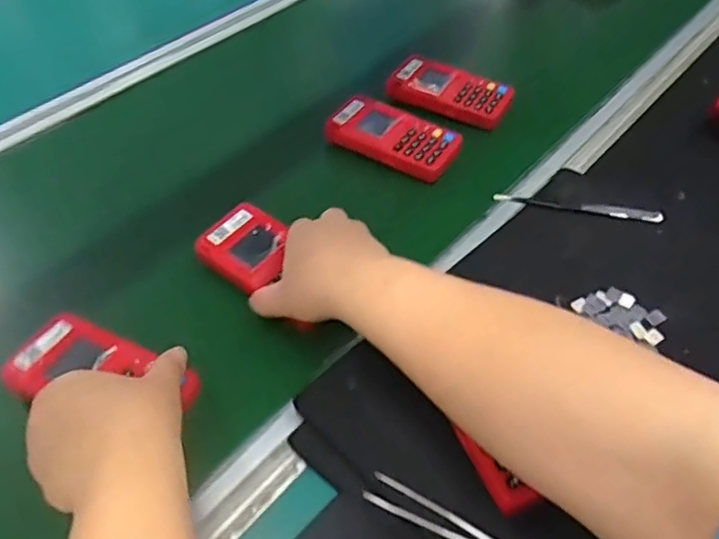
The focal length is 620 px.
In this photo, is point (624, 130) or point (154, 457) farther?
point (624, 130)

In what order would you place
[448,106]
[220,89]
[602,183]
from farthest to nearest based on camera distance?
[220,89] > [448,106] > [602,183]

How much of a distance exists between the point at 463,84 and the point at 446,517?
42.7 cm

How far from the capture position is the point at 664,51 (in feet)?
2.272

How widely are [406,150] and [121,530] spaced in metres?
0.403

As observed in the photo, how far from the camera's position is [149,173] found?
1.232 meters

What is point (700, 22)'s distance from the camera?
721 millimetres

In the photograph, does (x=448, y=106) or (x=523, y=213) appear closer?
(x=523, y=213)

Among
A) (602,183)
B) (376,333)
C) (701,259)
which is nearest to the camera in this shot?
(376,333)

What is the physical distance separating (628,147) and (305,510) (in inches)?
16.07

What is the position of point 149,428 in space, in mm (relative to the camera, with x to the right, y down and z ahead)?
(-104, 79, 305)

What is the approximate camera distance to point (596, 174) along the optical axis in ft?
1.754

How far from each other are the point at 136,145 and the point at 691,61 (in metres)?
0.964

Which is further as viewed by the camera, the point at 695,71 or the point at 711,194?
the point at 695,71

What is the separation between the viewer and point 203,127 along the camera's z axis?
4.035 feet

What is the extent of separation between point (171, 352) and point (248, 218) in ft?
0.448

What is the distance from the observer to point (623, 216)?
19.39 inches

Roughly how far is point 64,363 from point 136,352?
46 mm

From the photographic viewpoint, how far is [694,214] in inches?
19.76

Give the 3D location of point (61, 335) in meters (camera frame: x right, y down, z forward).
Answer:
(-0.208, 0.046, 0.427)

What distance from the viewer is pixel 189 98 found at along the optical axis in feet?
3.924

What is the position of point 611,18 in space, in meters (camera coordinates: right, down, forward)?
(0.342, -0.340, 0.839)

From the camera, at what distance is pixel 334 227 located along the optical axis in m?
0.429
